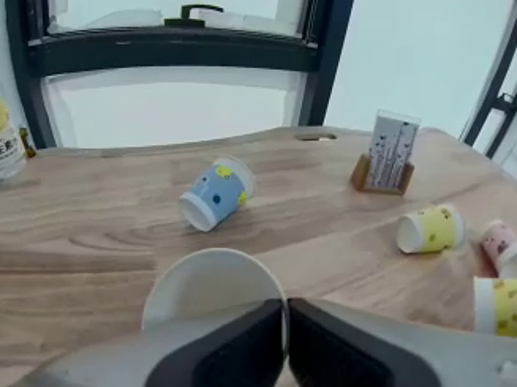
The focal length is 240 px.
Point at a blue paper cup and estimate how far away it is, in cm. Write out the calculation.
Location: (226, 185)
Edge pixels: (199, 176), (234, 211)
Apparent size = sqrt((234 - 199)^2 + (211 - 176)^2) = 49 px
Real size ≈ 6.0 cm
Depth = focal length * real size / apparent size = 240 * 6.0 / 49 = 29.4 cm
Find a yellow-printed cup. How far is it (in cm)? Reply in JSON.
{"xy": [433, 229], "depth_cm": 28.1}
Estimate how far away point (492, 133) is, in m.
1.925
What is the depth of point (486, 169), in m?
0.625
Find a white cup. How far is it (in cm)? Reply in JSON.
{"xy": [212, 280], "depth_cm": 12.0}
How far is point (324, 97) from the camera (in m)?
0.837
